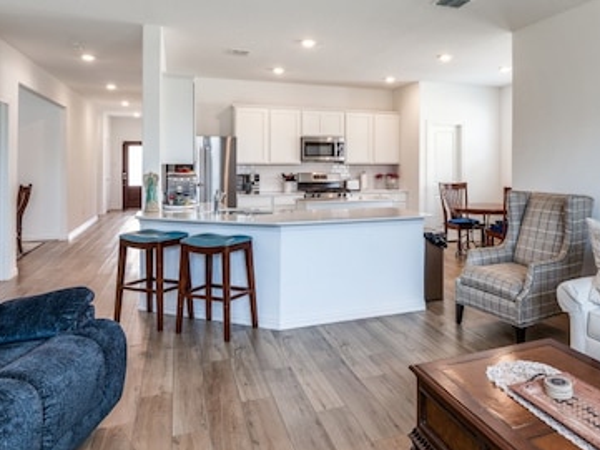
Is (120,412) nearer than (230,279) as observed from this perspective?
Yes

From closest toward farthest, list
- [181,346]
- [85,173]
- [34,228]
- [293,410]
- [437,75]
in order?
[293,410] → [181,346] → [437,75] → [34,228] → [85,173]

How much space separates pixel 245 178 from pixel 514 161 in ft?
13.9

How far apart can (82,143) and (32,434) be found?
30.1ft

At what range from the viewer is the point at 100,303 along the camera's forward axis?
16.5 ft

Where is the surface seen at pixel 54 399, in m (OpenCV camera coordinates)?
(-0.90, 0.65, 2.11)

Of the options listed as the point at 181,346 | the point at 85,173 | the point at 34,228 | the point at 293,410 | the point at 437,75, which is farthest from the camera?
the point at 85,173

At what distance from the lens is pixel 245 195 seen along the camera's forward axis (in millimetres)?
7367

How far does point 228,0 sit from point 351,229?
2142 mm

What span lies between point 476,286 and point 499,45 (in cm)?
298

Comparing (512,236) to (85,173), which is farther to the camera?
(85,173)

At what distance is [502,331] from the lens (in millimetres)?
3620

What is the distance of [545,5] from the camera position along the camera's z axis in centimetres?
357

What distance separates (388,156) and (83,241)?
526 centimetres

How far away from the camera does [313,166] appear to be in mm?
7819

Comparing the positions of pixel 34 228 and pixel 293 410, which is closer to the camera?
pixel 293 410

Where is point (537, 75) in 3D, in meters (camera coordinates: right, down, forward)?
(2.25, -1.42, 4.11)

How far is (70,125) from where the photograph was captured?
9106 millimetres

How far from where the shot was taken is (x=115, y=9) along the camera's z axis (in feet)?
14.1

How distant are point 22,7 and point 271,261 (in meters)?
3.06

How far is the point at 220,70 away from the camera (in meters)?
6.85

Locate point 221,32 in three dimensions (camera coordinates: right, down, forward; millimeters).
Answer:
(-758, -1951, 4894)

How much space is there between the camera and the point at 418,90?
712cm
